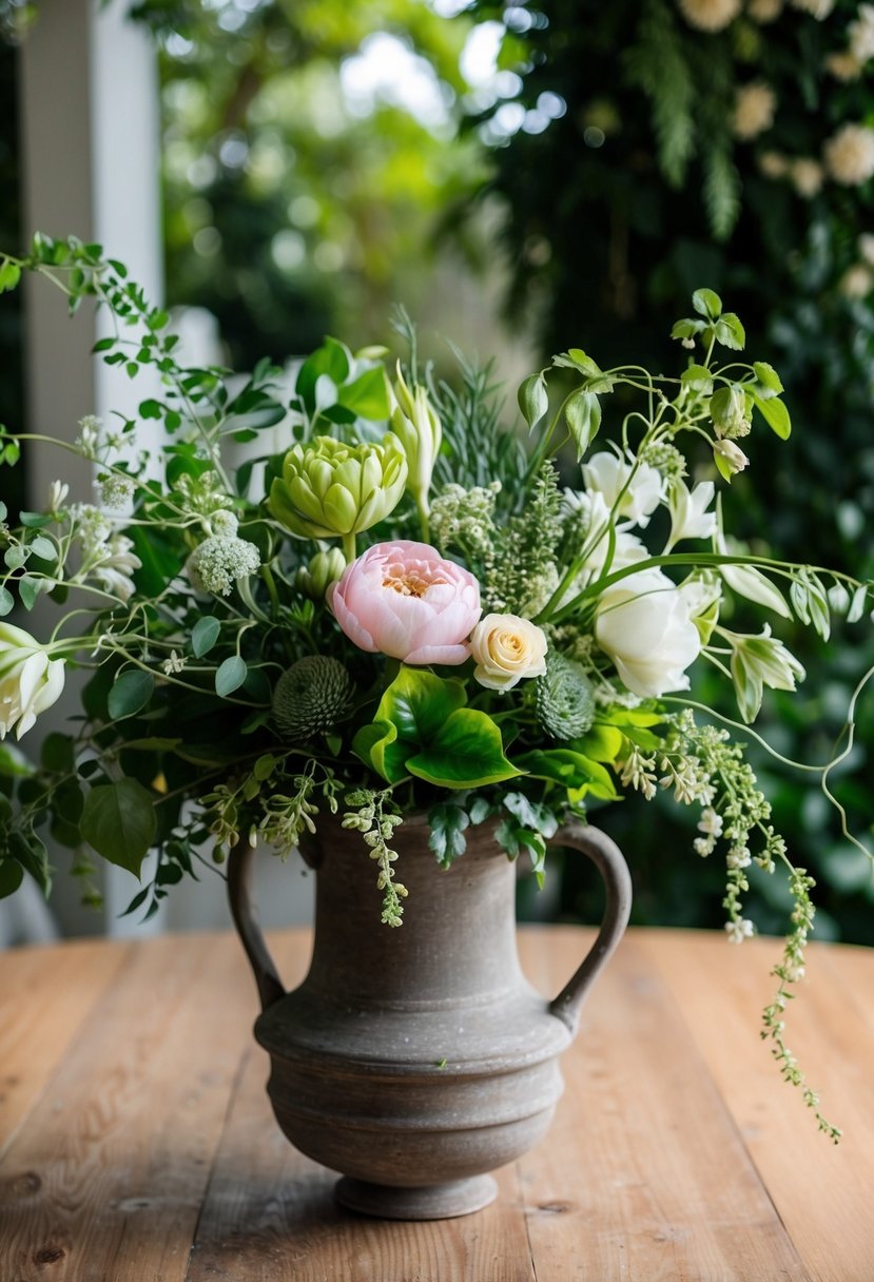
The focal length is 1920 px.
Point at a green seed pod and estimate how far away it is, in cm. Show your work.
Pixel: (311, 696)
Opposite edges: (284, 735), (337, 660)
Size in the image = √((337 - 284)² + (735 - 660)²) = 92 px
Physical size ≈ 5.1 cm
Depth = focal length × physical size / size in the image = 1920 × 5.1 / 92 = 106.4 cm
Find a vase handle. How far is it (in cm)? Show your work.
Pixel: (610, 920)
Opposite edges: (575, 1031), (605, 834)
Size in the image = √((605 - 575)² + (1031 - 834)²) = 199 px
Physical size ≈ 12.0 cm
Depth = focal length × physical size / size in the image = 1920 × 12.0 / 199 = 115.8 cm
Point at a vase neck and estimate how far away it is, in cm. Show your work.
Pixel: (429, 931)
Opposite edges: (316, 918), (515, 926)
Size in the image = √((515 - 316)² + (926 - 918)²) = 199 px
Physical size ≈ 11.5 cm
Depth = focal length × physical size / size in the image = 1920 × 11.5 / 199 = 111.0 cm
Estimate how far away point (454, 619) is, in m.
1.021
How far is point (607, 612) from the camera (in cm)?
108.0
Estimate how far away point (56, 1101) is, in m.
1.339
